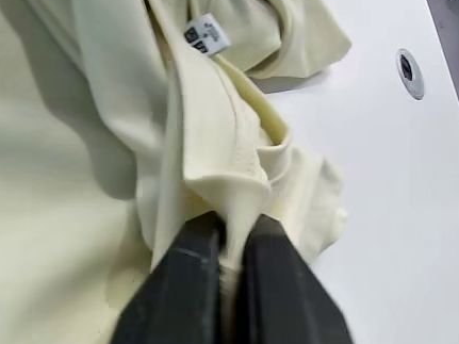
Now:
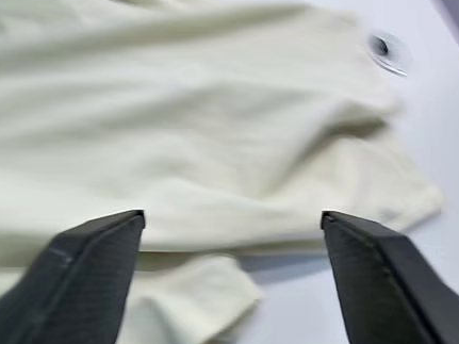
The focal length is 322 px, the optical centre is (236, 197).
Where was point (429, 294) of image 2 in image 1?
on the gripper
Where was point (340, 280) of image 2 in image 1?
on the gripper
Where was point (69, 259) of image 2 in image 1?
on the gripper
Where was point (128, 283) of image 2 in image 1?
on the gripper
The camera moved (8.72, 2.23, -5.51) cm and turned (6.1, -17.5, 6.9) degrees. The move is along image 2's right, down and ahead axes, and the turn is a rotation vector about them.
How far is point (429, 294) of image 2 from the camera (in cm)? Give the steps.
Same point in image 1: it moves with the camera, so can't triangulate
Estimated depth ≈ 6.0 cm
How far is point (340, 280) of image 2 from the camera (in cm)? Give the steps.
Same point in image 1: it moves with the camera, so can't triangulate
Estimated depth ≈ 8.9 cm
